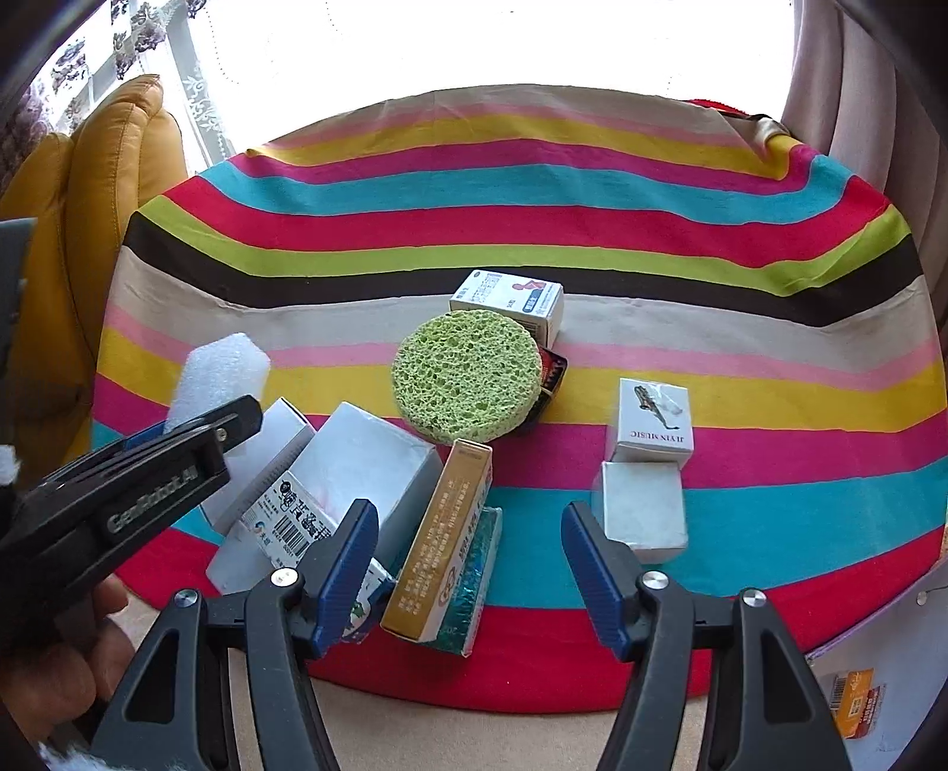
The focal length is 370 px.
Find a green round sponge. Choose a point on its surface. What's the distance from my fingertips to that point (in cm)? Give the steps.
Where the fingertips would meet: pixel (470, 510), depth ≈ 12.9 cm
Green round sponge: pixel (468, 376), depth ≈ 18.0 cm
Forward = object depth - fingertip depth = 18.0 - 12.9 = 5.1 cm
Right of the fingertips ≈ -0.1 cm
Down from the fingertips ≈ -5.3 cm
Total distance = √(forward² + right² + down²) = √(5.1² + (-0.1)² + (-5.3)²) = 7.4 cm
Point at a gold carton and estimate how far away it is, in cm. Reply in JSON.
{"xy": [441, 542], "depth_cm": 12.2}
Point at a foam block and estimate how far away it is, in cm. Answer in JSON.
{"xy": [217, 370], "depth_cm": 14.5}
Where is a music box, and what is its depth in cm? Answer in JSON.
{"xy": [652, 421], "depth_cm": 15.9}
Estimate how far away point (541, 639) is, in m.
0.144
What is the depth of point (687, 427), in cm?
15.3
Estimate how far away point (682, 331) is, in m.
0.246
